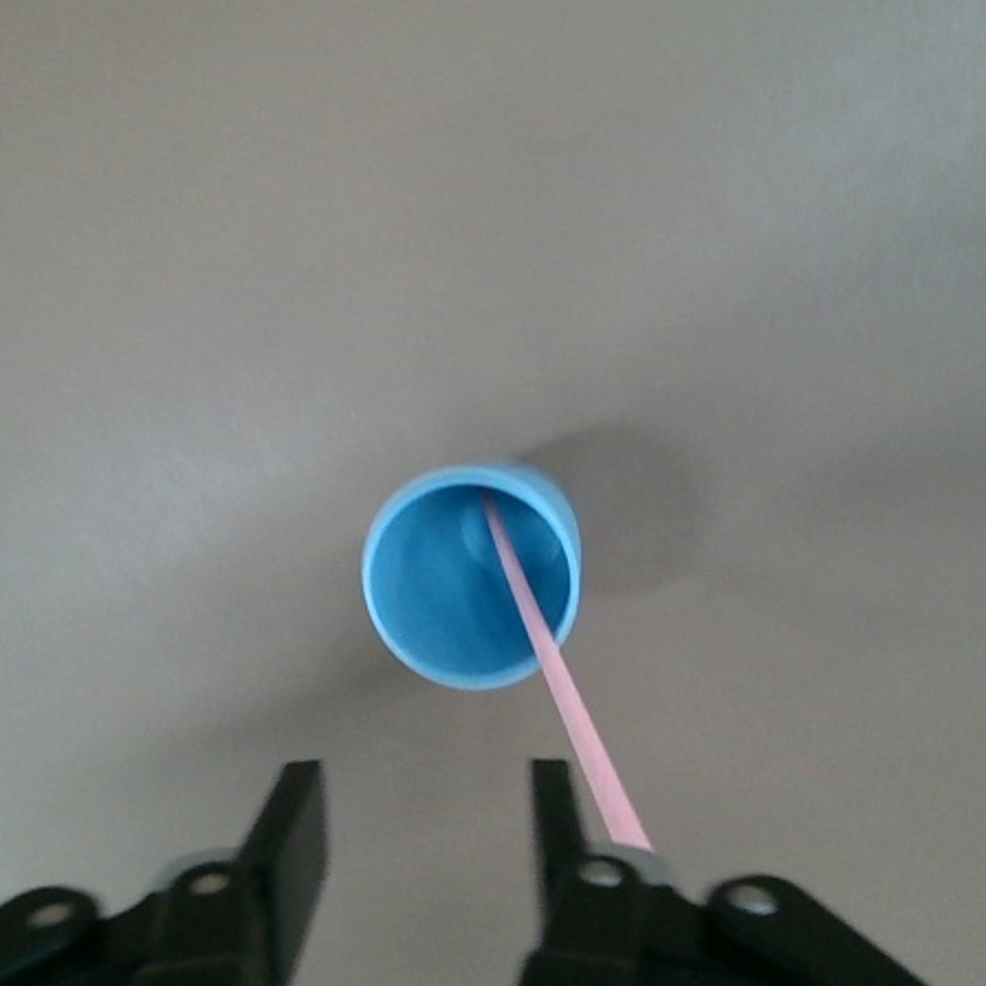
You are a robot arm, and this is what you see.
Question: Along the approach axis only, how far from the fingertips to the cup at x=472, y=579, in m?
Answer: 0.210 meters

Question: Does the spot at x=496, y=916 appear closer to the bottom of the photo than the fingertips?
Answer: yes

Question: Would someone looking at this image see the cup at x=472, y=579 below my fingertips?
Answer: no

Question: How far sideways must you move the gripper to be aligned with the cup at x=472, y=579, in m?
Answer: right by 0.009 meters

